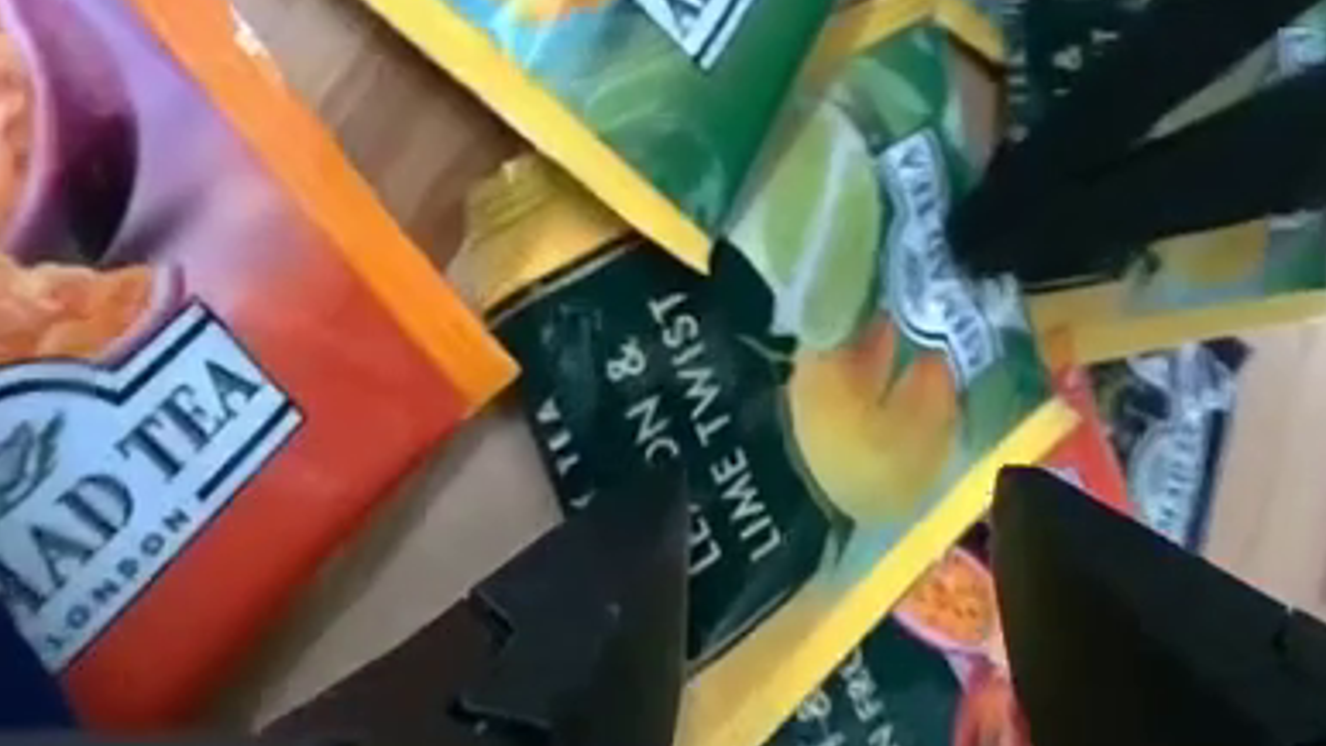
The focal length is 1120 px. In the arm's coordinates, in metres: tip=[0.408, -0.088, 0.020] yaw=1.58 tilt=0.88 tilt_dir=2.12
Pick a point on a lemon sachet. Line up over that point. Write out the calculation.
Lemon sachet: pixel (843, 352)
Going straight down, the gripper lands at: (776, 513)
Gap right in the image ≈ 0.009 m
Gap up in the image ≈ 0.017 m
Image right, in the arm's axes = (cos(yaw), sin(yaw)) = (cos(1.58), sin(1.58)) = (-0.009, 1.000)
Image up, in the arm's axes = (-sin(yaw), cos(yaw)) = (-1.000, -0.009)
Move = gap right × image right + gap up × image up = 0.009 × (-0.009, 1.000) + 0.017 × (-1.000, -0.009) = (-0.017, 0.009) m
New position = tip + move = (0.408, -0.088) + (-0.017, 0.009) = (0.391, -0.079) m
Distance to move = √((-0.017)² + 0.009²) = 0.019 m
Lined up to begin with (within 0.02 m)? 0.019 < 0.02, so yes
